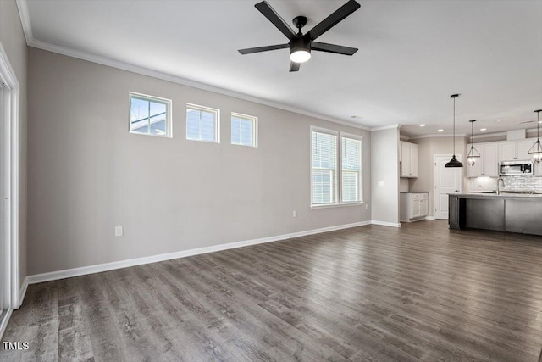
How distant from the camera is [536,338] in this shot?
198 centimetres

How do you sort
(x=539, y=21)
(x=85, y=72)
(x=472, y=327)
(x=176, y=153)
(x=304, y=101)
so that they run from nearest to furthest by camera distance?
(x=472, y=327) < (x=539, y=21) < (x=85, y=72) < (x=176, y=153) < (x=304, y=101)

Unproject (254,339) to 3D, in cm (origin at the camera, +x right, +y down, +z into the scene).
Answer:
(-12, 117, 198)

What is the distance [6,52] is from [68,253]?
2.27 m

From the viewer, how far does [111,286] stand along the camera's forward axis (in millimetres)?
2984

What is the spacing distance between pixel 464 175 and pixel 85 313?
10.0m

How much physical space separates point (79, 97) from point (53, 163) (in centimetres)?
87

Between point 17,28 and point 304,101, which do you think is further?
point 304,101

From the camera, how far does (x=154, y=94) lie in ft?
13.0

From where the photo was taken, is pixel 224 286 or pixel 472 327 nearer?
pixel 472 327

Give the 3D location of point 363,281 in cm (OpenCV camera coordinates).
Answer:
(108, 117, 313)

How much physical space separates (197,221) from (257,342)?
2.69 m

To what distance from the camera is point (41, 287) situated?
2.92 meters

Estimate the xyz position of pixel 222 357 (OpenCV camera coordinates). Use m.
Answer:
(-0.32, 1.16, 1.78)

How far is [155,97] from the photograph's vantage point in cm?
402

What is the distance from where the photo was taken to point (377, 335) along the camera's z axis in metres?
2.02

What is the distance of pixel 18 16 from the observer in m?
2.50

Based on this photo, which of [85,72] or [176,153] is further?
[176,153]

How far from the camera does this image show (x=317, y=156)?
6.36 meters

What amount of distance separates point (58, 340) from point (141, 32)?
9.63 feet

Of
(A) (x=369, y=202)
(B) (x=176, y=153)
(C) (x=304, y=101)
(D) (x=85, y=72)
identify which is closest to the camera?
(D) (x=85, y=72)

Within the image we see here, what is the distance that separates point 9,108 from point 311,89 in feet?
12.8

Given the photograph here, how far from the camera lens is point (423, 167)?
8883mm
